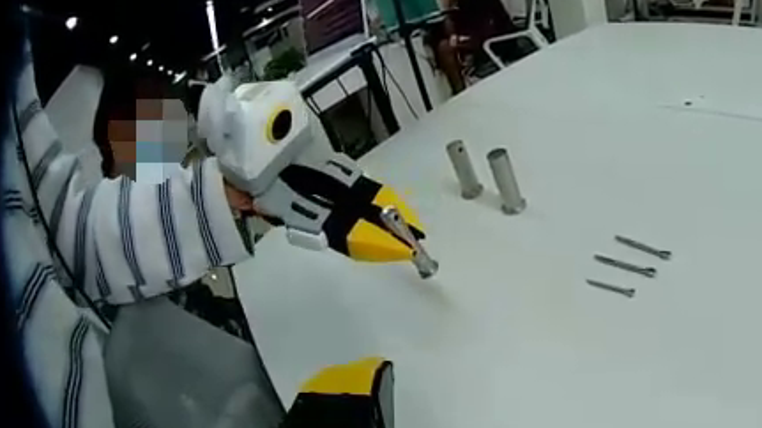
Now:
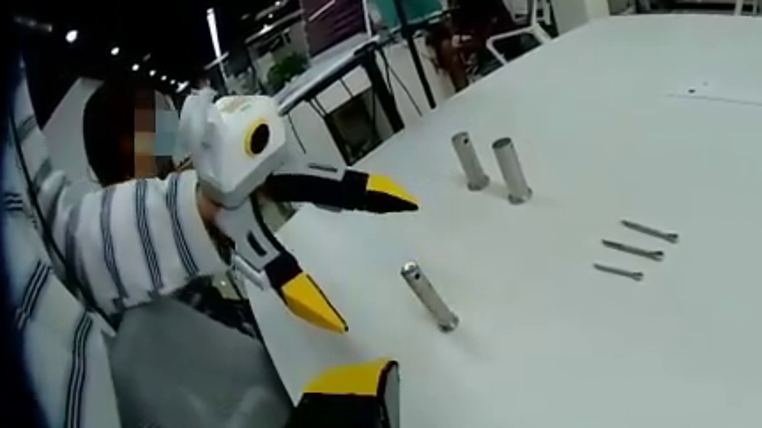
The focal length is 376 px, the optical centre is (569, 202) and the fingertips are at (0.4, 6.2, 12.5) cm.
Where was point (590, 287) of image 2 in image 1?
[583, 302]
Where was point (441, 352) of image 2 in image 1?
[435, 359]
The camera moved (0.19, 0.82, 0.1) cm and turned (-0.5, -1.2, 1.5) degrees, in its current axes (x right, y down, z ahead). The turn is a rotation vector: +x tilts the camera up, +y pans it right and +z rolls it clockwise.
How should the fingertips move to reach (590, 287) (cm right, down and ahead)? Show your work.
Match in image 1: (583, 302)
Lens distortion: too large to triangulate
Depth by eye ≈ 26.9 cm
Right of the camera = (x - centre x) · depth / focal length = (590 - 569) · 26.9 / 376 = 1.5 cm
Down from the camera = (y - centre y) · depth / focal length = (287 - 202) · 26.9 / 376 = 6.1 cm
From the fingertips = (right, down, depth) - fingertips = (1.5, 6.1, 26.9) - (0.4, 6.2, 12.5) = (1.1, -0.1, 14.4) cm
Would closing now pinch that exact spot? no
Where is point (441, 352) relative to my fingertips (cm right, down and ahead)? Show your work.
Match in image 1: (435, 359)
Lens distortion: too large to triangulate
Depth by eye ≈ 24.6 cm
Right of the camera ≈ -9.3 cm
Down from the camera ≈ 10.9 cm
From the fingertips = (right, down, depth) - fingertips = (-9.3, 10.9, 24.6) - (0.4, 6.2, 12.5) = (-9.7, 4.7, 12.1) cm
Would closing now pinch that exact spot? no
